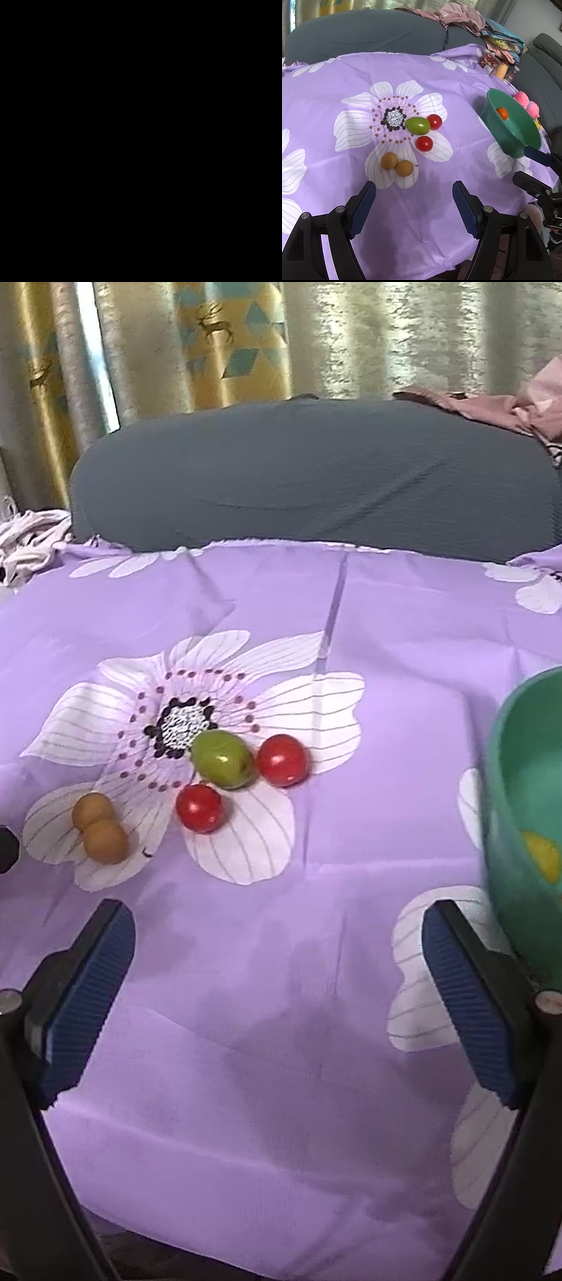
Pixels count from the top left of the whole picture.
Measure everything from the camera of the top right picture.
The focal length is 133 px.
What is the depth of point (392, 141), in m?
0.232
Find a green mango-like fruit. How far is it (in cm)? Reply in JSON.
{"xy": [417, 125], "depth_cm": 23.4}
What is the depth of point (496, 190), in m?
0.206
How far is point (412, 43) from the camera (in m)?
0.461
